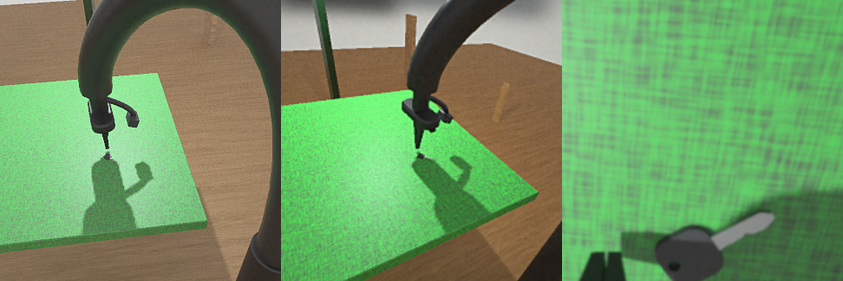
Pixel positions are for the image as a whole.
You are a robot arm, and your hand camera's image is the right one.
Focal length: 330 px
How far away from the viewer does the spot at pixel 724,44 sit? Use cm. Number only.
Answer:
8.9
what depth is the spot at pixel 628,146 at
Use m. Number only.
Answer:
0.094
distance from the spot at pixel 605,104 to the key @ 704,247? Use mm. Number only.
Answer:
54
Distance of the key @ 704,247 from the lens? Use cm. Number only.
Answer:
10.6
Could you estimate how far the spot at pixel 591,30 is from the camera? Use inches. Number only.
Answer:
3.2
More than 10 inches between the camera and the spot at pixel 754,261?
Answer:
No.
